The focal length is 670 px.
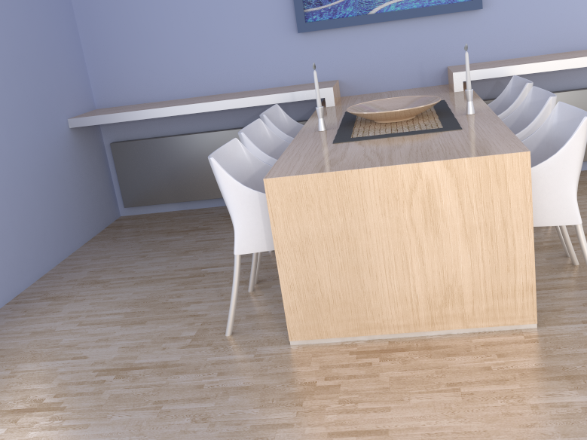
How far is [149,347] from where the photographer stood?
2969 mm

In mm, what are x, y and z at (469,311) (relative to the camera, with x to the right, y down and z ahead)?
(701, 364, 2626)

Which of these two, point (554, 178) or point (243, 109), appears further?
point (243, 109)

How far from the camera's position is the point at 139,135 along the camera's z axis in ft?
16.6

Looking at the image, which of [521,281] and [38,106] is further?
[38,106]

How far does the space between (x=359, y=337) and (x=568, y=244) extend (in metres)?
1.15

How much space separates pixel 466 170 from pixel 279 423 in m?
1.13

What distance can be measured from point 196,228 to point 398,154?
2.31m

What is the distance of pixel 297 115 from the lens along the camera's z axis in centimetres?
485

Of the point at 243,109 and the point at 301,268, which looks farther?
the point at 243,109

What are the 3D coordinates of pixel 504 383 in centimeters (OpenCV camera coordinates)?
(73, 57, 227)

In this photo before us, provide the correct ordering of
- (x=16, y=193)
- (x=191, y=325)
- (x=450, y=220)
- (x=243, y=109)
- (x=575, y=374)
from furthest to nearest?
(x=243, y=109) → (x=16, y=193) → (x=191, y=325) → (x=450, y=220) → (x=575, y=374)

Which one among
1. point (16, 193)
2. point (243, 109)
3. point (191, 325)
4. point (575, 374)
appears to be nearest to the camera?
point (575, 374)

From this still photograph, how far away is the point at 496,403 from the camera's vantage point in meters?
2.17

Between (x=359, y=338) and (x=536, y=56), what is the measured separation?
2.73 meters

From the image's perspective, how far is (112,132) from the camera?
509 centimetres

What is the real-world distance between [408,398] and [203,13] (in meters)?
3.37

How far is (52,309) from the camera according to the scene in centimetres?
359

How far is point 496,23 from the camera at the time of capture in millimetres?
4458

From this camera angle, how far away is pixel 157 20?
479 cm

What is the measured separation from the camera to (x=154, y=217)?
201 inches

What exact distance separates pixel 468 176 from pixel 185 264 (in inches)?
79.8

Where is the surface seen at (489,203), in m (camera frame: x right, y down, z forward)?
(0.74, -0.06, 2.48)
